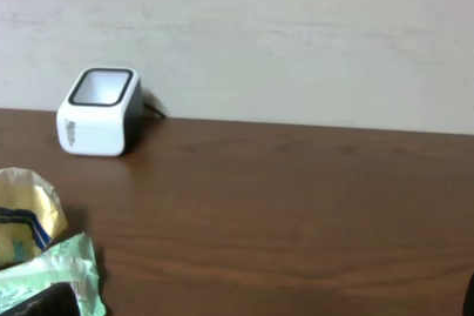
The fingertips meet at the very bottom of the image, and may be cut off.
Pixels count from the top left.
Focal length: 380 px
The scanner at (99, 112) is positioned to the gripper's left.
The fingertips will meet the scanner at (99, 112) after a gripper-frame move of 20.8 cm left, 5.5 cm down and 39.1 cm forward.
